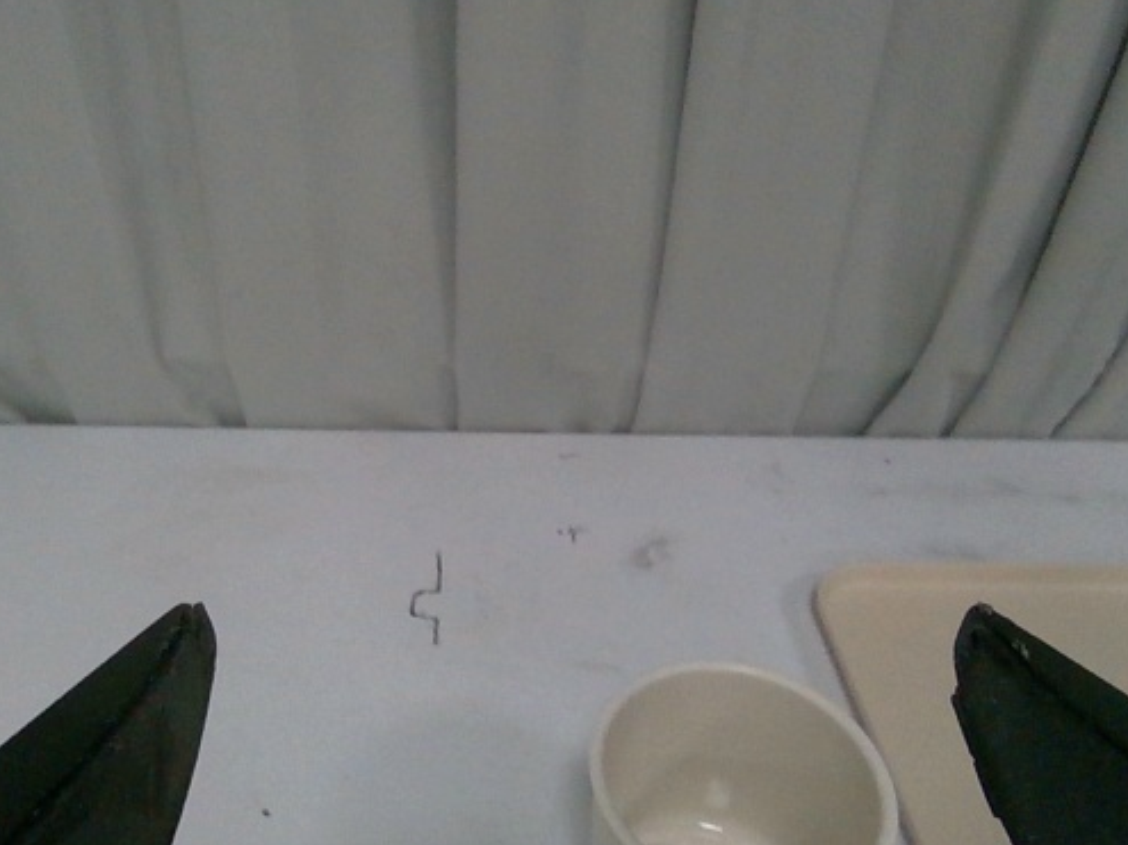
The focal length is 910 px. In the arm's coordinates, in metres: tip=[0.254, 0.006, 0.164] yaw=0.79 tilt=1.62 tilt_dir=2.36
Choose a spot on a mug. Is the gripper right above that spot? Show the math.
Mug: at (734, 830)
Where the gripper would land: below the picture
Error right in the picture ≈ 0.098 m
Error up in the picture ≈ 0.165 m
Picture right, in the arm's axes = (cos(yaw), sin(yaw)) = (cos(0.79), sin(0.79)) = (0.704, 0.710)
Picture up, in the arm's axes = (-sin(yaw), cos(yaw)) = (-0.710, 0.704)
Move = error right × picture right + error up × picture up = 0.098 × (0.704, 0.710) + 0.165 × (-0.710, 0.704) = (-0.048, 0.186) m
Target = tip + move = (0.254, 0.006) + (-0.048, 0.186) = (0.206, 0.192) m
Distance to move = √((-0.048)² + 0.186²) = 0.192 m
Lined up (within 0.02 m)? 0.192 ≥ 0.02, so no
